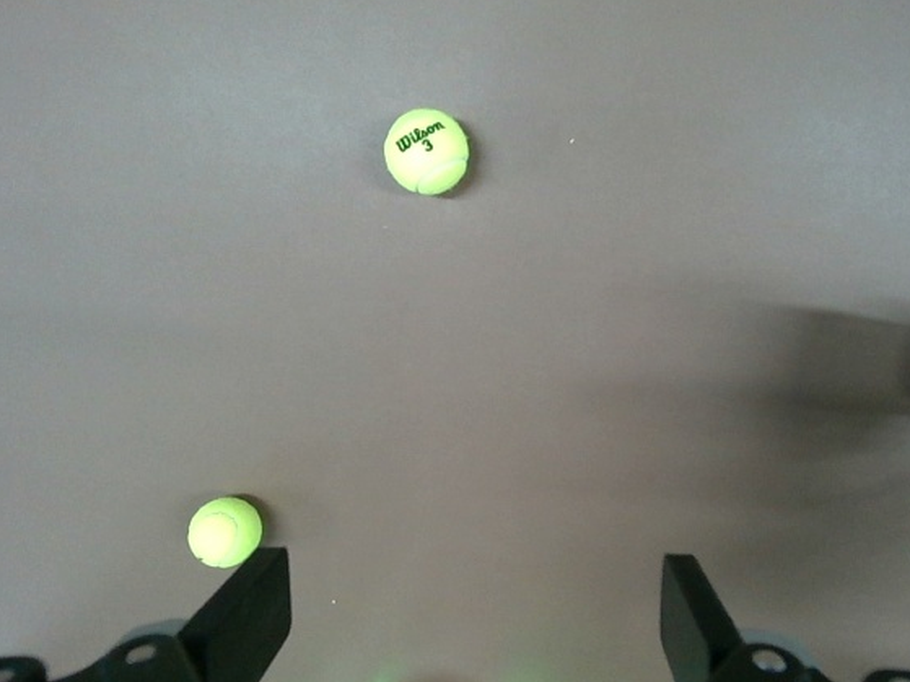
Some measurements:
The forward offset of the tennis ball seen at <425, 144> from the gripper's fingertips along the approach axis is 35 cm.
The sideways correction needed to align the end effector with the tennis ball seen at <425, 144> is 6 cm to the left.
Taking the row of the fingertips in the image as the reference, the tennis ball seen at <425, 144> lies above it.
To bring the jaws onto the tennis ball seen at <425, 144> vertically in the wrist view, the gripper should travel 20 cm up.
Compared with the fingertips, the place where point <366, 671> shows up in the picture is lower.
